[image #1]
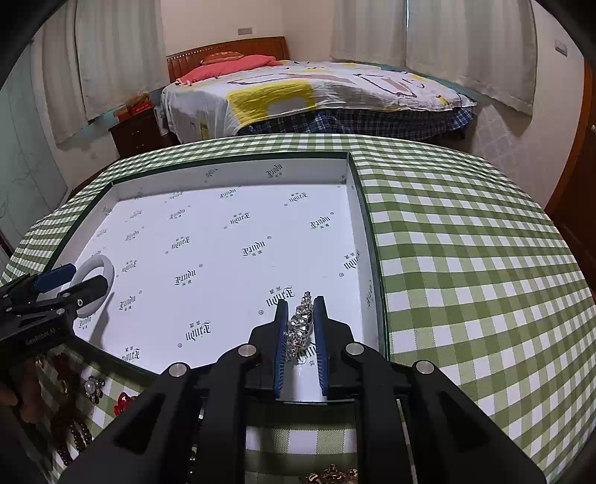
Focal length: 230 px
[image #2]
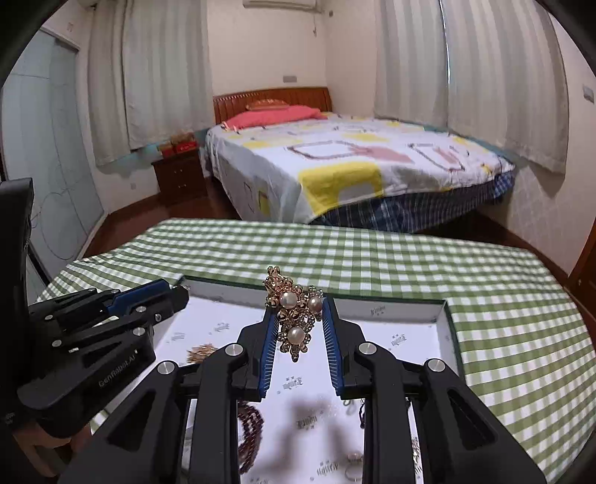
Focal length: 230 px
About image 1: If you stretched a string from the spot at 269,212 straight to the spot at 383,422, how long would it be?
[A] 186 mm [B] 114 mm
A
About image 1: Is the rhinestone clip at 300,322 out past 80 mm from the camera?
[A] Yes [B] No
A
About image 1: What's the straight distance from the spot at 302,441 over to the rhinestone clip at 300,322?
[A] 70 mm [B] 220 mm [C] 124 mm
A
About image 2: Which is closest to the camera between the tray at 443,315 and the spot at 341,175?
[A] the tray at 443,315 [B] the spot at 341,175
A
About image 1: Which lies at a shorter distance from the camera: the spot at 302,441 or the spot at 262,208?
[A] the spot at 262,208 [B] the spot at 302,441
B
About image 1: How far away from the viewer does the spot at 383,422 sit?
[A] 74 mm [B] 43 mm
B
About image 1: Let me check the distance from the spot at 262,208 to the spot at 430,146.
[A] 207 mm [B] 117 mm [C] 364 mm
C
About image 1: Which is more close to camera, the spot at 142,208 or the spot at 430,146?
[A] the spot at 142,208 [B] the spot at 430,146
A
